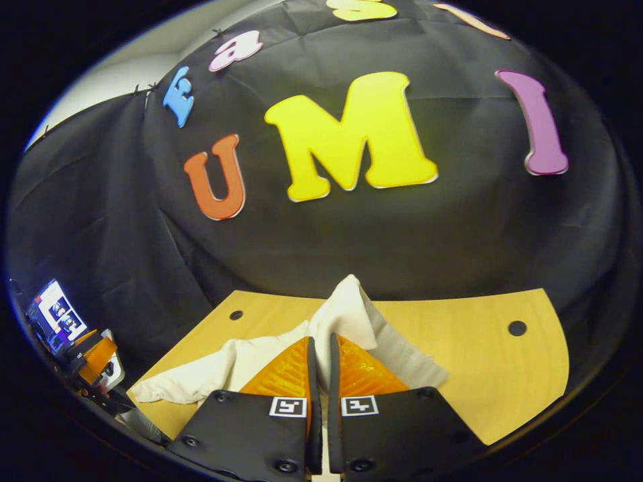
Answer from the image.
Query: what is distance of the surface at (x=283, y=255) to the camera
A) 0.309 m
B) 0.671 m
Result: B
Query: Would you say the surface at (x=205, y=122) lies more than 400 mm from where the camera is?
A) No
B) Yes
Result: B
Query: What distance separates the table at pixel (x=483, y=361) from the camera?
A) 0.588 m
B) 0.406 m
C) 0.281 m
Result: C
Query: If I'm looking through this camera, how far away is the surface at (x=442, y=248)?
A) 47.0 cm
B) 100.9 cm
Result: A
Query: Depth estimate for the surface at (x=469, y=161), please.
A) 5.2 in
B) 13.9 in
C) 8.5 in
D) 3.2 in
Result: B
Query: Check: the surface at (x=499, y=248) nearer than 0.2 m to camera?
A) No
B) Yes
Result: A
